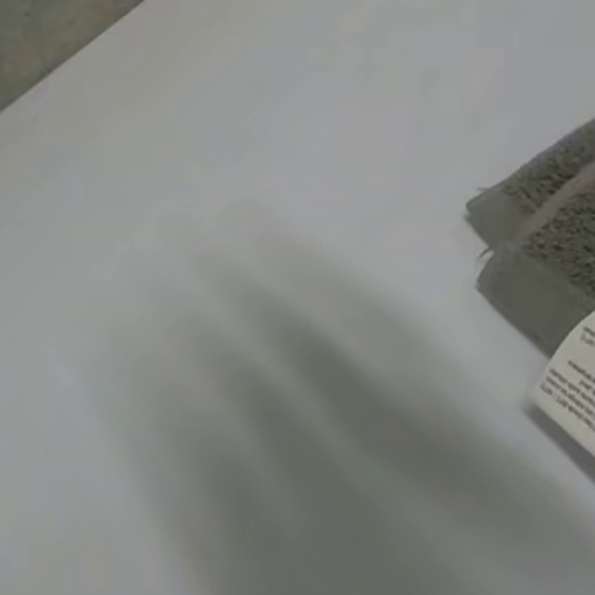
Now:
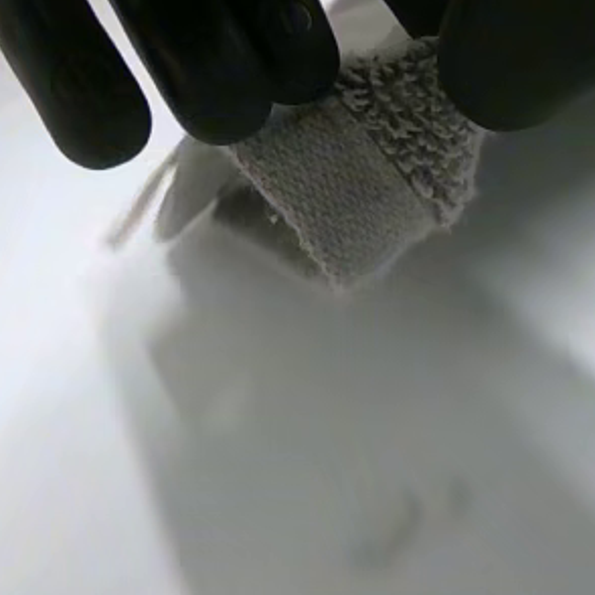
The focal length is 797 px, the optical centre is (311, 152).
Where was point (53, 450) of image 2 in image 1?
out of view
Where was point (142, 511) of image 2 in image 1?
out of view
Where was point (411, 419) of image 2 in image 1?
out of view
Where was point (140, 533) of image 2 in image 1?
out of view
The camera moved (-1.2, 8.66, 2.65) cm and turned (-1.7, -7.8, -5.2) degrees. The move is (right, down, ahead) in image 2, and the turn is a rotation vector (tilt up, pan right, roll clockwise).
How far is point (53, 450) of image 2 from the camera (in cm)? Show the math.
Same point in image 1: out of view, so can't triangulate
Depth by eye ≈ 21.5 cm
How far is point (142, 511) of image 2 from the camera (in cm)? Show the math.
Same point in image 1: out of view, so can't triangulate
Depth by eye ≈ 18.3 cm
